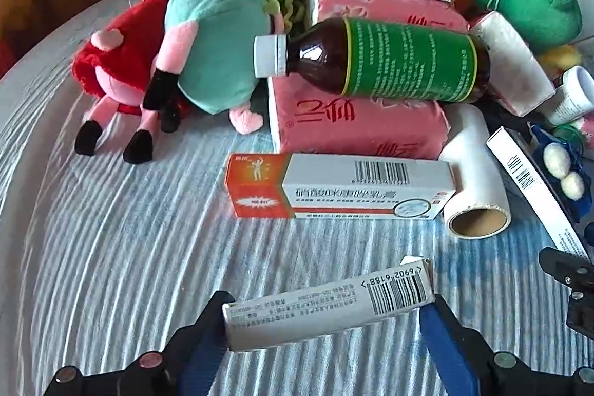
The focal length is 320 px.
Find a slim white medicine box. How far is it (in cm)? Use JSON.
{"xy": [306, 322], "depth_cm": 9.6}
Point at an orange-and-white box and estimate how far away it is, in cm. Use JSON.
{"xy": [342, 186], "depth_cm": 17.1}
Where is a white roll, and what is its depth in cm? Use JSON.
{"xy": [475, 176], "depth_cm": 17.2}
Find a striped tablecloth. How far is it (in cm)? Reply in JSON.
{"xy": [70, 279], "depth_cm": 15.3}
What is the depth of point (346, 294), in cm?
10.0
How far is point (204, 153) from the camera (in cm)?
21.4
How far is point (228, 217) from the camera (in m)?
0.188
